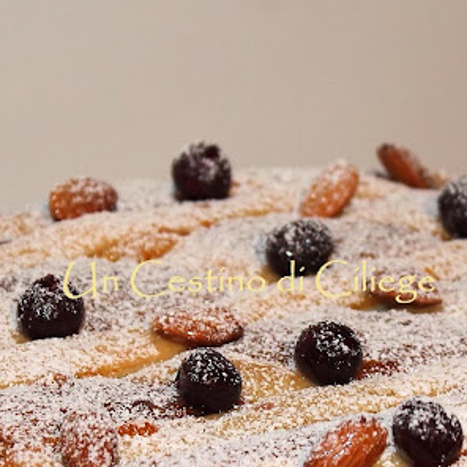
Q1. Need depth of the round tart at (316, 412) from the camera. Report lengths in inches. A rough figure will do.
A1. 17 inches from the camera.

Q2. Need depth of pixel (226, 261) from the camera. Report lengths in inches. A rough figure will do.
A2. 20 inches from the camera.

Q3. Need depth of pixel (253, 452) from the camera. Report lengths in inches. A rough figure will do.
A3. 16 inches from the camera.

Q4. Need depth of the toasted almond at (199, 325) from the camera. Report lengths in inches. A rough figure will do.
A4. 18 inches from the camera.

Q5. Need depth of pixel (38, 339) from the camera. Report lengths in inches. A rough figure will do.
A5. 18 inches from the camera.

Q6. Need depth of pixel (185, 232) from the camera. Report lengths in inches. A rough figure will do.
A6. 21 inches from the camera.

